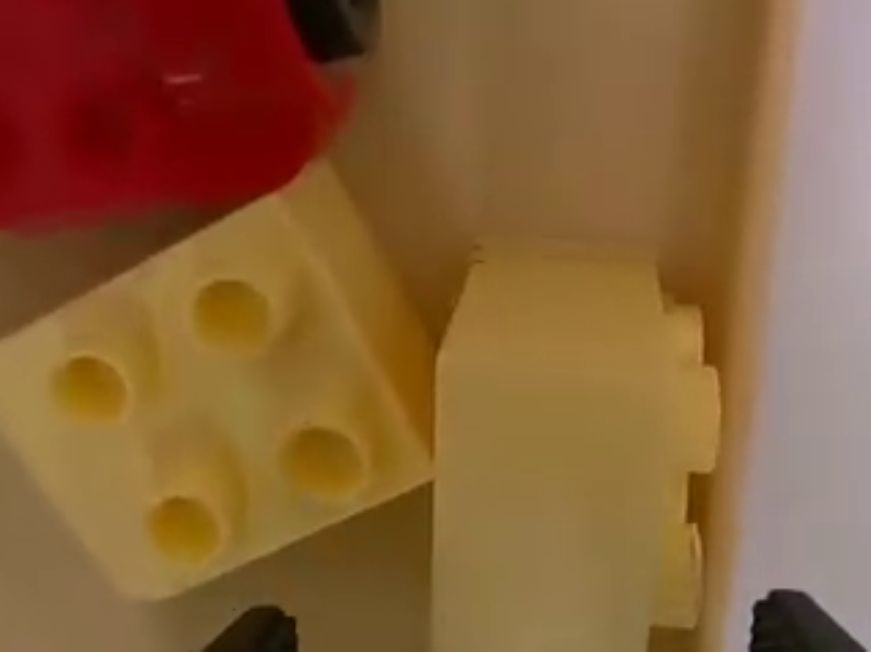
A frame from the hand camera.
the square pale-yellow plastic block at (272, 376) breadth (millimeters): 42
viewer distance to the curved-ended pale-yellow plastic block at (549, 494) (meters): 0.09
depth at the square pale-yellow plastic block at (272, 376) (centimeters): 10
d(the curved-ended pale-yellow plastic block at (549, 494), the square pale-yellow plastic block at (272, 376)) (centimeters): 3
